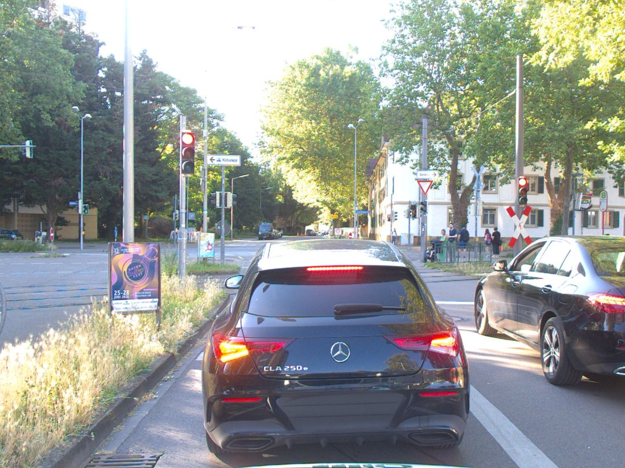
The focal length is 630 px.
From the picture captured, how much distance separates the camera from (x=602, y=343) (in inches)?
214

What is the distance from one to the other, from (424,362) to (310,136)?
58928mm

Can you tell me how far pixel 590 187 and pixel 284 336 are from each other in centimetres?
6263

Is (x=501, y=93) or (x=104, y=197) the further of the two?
(x=104, y=197)

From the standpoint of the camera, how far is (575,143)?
3527 cm

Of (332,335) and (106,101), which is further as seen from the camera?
(106,101)

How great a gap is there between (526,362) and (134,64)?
20.1 ft

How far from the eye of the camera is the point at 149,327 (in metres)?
8.35

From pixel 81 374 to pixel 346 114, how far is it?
58.2 meters

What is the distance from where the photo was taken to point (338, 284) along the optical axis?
12.9 ft

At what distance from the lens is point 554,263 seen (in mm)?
7048

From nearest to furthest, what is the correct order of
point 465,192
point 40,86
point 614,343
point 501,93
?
point 614,343
point 501,93
point 40,86
point 465,192

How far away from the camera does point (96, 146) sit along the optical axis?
2151 inches

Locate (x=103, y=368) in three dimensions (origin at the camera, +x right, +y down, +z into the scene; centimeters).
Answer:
(-187, 115, 571)

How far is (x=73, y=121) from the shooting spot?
45.4m

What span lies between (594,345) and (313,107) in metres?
58.7

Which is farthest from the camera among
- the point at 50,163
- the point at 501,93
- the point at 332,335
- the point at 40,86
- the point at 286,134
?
the point at 286,134

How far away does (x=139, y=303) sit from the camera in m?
8.31

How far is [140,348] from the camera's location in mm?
6462

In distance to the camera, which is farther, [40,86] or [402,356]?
[40,86]

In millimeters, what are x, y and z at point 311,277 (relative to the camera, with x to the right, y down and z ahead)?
(-3, 265, 4008)

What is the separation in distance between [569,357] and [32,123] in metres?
54.7

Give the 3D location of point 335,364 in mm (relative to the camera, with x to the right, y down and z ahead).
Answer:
(123, 665, 3369)
